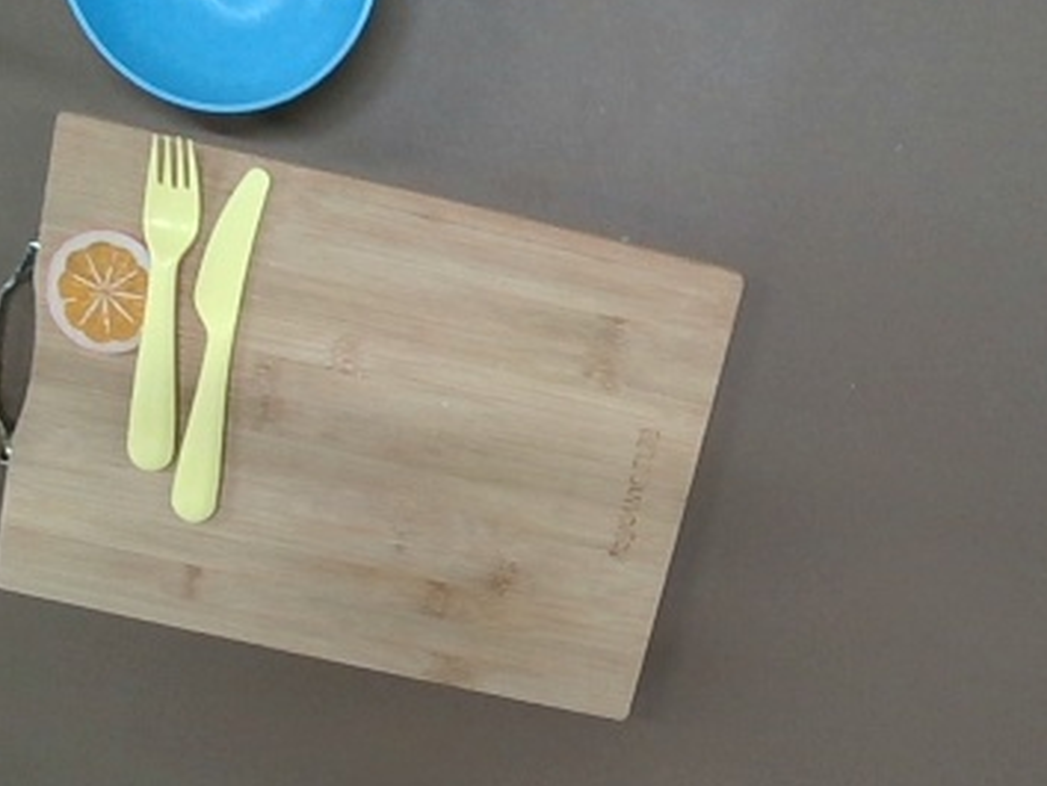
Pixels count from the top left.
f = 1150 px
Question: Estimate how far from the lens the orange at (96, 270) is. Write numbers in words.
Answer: fifty-four centimetres

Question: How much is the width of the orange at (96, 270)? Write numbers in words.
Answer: five centimetres

